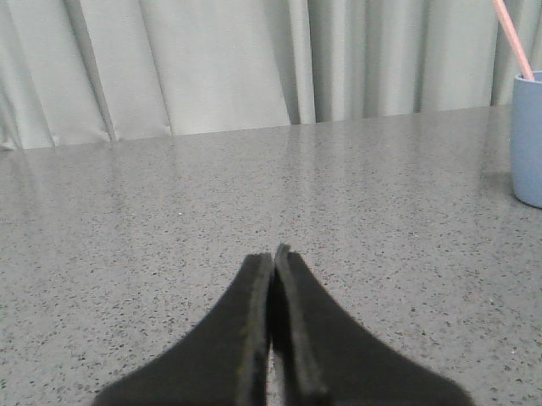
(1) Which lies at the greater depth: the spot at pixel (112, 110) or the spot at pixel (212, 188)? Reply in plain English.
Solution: The spot at pixel (112, 110) is the farther one.
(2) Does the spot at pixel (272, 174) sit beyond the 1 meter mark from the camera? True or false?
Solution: false
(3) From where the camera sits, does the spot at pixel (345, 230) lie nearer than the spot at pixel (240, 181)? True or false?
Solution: true
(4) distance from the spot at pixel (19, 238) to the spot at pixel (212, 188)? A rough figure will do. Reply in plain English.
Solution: ~0.18 meters
